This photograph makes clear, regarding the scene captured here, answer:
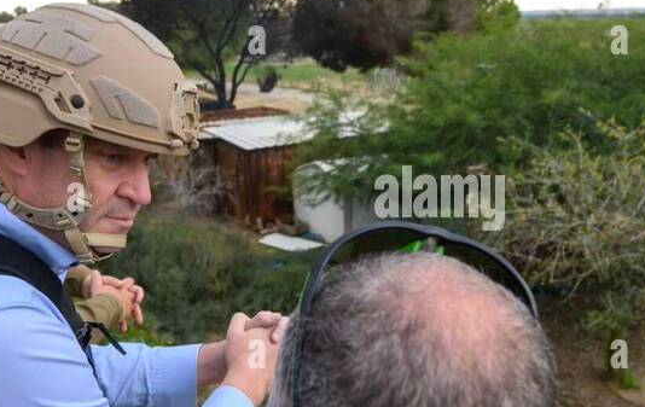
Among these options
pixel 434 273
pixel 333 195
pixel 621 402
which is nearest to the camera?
pixel 434 273

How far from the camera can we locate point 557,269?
1279 cm

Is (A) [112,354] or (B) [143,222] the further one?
(B) [143,222]

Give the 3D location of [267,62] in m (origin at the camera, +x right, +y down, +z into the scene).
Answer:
(-3.07, -8.45, 47.92)

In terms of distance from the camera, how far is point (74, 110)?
1639mm

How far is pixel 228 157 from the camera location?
22033mm

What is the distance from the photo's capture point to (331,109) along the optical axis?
16964mm

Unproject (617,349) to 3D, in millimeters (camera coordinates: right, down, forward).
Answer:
(4736, 2336, 11621)

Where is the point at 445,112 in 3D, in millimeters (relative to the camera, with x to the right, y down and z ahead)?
(2260, -1644, 13883)

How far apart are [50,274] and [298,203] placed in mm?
18835

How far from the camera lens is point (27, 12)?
1.83 meters

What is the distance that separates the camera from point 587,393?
11.3 m

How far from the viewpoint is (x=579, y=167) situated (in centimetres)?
1188

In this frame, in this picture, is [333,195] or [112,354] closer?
[112,354]

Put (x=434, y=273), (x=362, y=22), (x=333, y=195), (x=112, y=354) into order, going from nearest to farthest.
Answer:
(x=434, y=273) → (x=112, y=354) → (x=333, y=195) → (x=362, y=22)

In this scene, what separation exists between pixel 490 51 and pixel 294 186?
5.76 meters

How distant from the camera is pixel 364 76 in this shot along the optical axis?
19175 mm

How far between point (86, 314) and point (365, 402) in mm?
2054

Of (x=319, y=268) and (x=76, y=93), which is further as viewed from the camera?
(x=76, y=93)

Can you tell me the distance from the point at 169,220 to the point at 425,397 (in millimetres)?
15329

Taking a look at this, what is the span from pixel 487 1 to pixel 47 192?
4802cm

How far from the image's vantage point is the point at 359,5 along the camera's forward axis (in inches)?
1702

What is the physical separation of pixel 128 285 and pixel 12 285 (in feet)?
4.99
